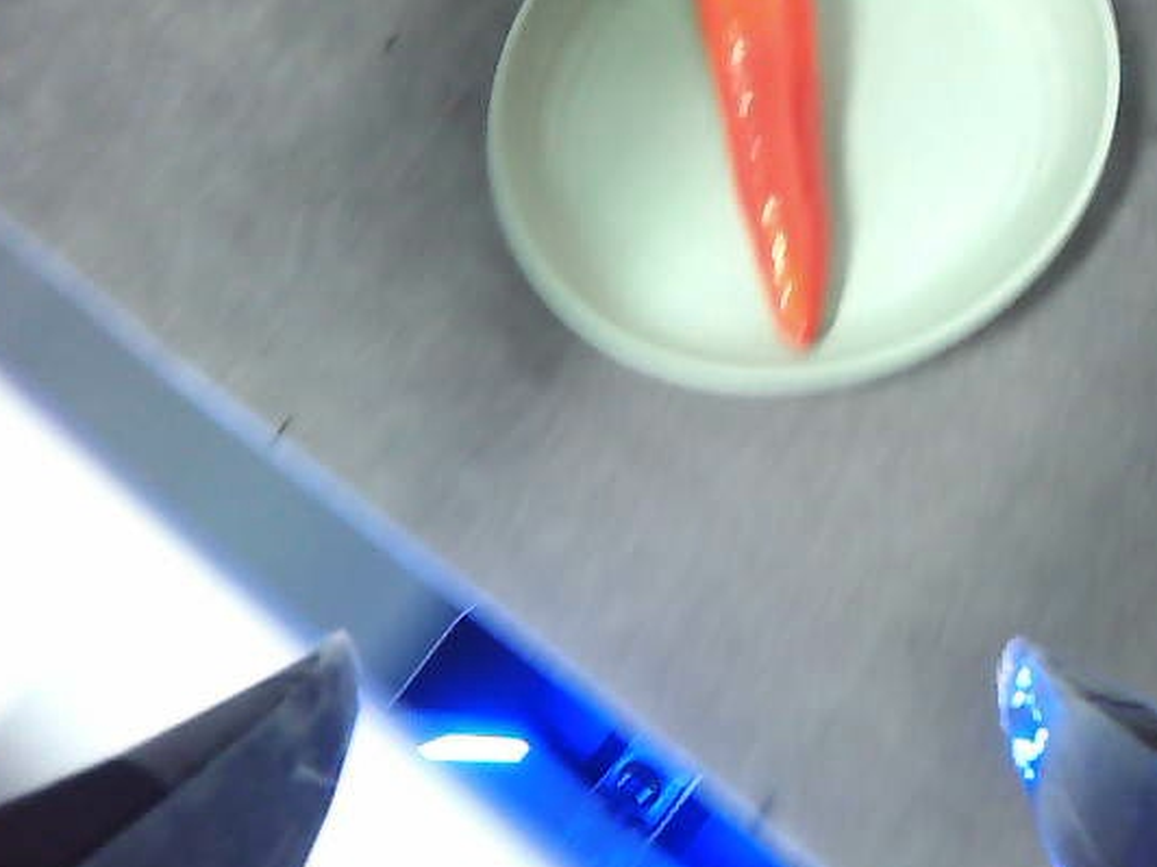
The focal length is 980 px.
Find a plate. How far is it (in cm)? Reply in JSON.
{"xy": [968, 70], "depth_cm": 32.0}
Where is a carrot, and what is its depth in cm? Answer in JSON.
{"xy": [757, 5], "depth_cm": 30.2}
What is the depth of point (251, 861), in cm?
10.3
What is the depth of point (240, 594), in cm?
35.1
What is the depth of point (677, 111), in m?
0.343
